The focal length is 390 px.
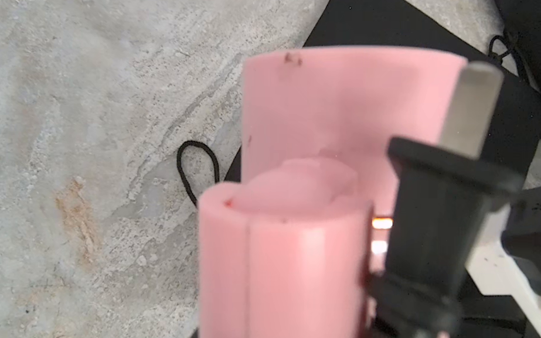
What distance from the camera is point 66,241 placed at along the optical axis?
0.257 meters

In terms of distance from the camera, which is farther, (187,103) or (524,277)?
(187,103)

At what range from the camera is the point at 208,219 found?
0.230 ft

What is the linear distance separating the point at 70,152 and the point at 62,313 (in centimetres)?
9.5

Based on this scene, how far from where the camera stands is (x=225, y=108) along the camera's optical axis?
0.294m

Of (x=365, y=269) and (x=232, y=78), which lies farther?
(x=232, y=78)

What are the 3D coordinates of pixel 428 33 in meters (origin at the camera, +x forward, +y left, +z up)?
(0.337, -0.139, 0.112)

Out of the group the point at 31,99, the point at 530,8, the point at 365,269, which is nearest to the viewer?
the point at 365,269

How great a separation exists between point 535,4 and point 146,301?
375 mm

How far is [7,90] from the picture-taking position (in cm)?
27.3

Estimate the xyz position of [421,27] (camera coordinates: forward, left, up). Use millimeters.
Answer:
(337, -133, 117)

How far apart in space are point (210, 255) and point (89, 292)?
0.215 m

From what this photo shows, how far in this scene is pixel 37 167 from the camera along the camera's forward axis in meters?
0.264

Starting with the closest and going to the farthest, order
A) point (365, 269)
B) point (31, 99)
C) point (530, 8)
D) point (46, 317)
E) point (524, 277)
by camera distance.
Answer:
point (365, 269)
point (524, 277)
point (46, 317)
point (31, 99)
point (530, 8)

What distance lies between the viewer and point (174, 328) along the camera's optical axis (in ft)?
0.837

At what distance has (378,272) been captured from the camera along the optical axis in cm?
6.9

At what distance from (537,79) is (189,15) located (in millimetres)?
299

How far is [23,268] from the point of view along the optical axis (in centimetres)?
25.0

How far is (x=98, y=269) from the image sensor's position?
256 mm

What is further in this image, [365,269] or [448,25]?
[448,25]

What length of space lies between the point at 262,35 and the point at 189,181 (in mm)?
126

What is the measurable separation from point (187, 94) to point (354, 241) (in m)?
0.244

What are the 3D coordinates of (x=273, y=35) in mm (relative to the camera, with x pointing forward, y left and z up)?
(315, -3, 102)
